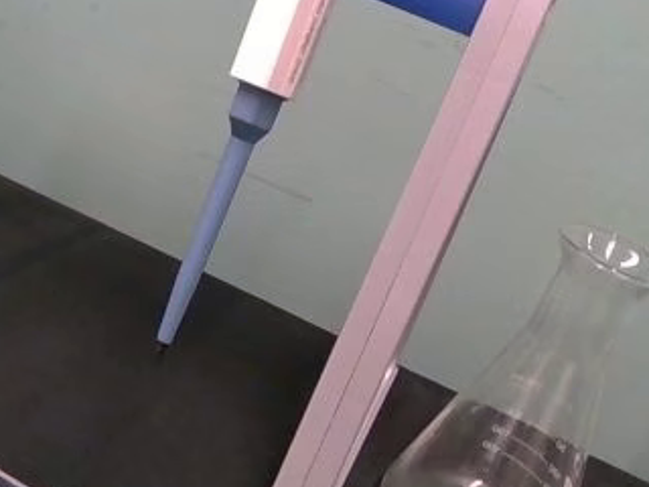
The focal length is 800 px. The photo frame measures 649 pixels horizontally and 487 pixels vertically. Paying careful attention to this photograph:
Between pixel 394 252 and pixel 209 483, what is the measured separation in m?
0.13

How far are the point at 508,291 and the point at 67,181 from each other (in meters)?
0.46

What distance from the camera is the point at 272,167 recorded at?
2.461 feet

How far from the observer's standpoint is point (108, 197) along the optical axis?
825mm

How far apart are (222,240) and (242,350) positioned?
36.9cm

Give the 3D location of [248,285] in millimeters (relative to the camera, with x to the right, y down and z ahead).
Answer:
(-76, 42, 795)

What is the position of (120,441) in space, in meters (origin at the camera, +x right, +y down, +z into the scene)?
(-0.087, 0.085, 0.338)

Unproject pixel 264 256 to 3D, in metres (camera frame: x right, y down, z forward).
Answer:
(-0.059, 0.013, 0.781)

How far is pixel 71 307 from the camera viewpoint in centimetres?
41.4

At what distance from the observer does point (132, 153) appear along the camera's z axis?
79.9 cm

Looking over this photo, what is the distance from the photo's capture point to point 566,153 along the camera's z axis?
66.3cm

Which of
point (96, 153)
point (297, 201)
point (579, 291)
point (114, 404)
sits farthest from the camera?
point (96, 153)

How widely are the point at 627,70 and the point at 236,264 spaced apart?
39.7cm

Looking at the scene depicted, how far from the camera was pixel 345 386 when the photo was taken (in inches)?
11.74

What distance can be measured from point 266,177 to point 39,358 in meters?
0.41

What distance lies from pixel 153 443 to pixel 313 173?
42.8 cm

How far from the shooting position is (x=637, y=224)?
2.168ft

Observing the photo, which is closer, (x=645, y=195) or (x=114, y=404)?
(x=114, y=404)

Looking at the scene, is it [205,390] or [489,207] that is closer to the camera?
[205,390]

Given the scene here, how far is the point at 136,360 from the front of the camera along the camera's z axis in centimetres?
39.3

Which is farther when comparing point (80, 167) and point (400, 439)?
point (80, 167)

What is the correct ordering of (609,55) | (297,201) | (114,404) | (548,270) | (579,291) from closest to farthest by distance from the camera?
(579,291)
(114,404)
(609,55)
(548,270)
(297,201)

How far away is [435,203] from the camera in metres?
0.28
